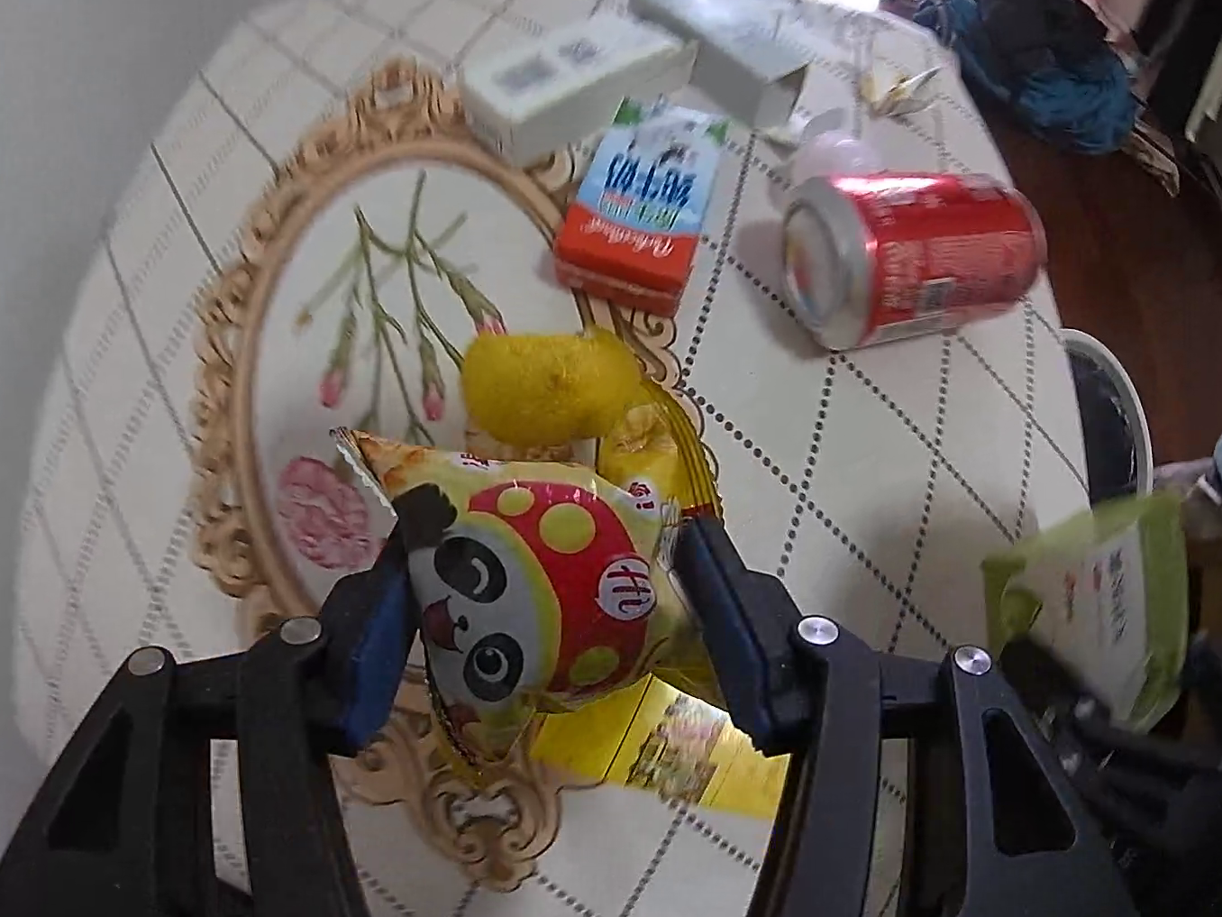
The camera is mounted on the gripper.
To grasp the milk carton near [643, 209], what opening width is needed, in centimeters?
4.9
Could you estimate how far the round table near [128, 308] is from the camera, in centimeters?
23.0
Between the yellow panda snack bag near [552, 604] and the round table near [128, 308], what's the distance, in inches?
11.0
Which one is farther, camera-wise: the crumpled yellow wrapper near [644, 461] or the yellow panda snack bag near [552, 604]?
crumpled yellow wrapper
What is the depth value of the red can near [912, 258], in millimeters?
157
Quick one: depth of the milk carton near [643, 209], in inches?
7.9
